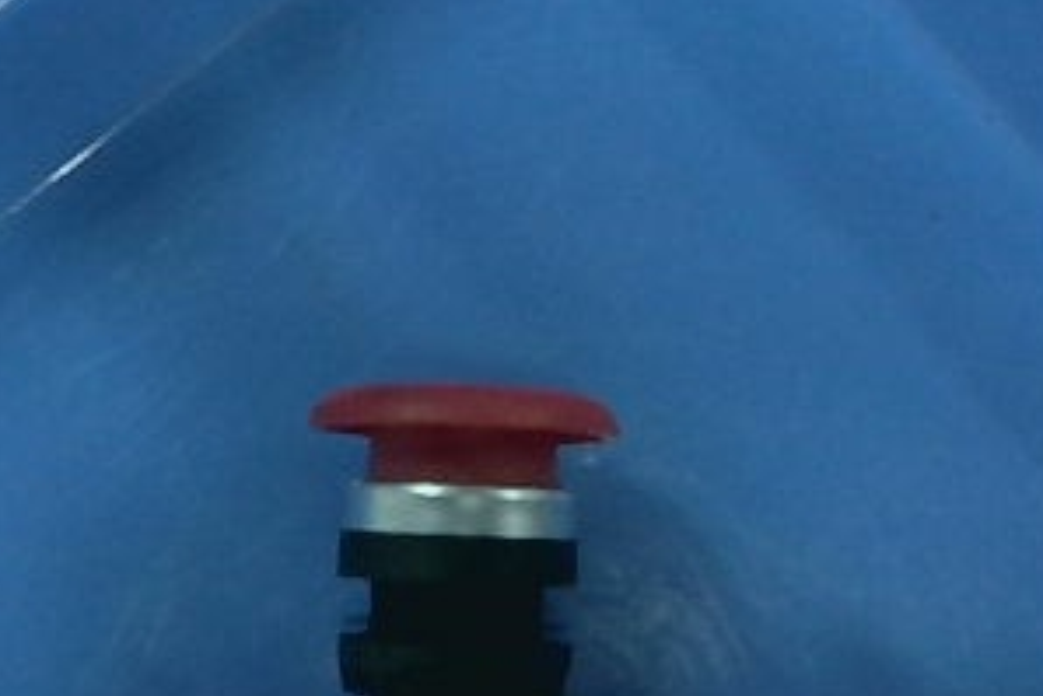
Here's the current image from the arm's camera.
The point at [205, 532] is 0.0cm above the table.
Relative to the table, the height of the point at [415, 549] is 3.3cm.
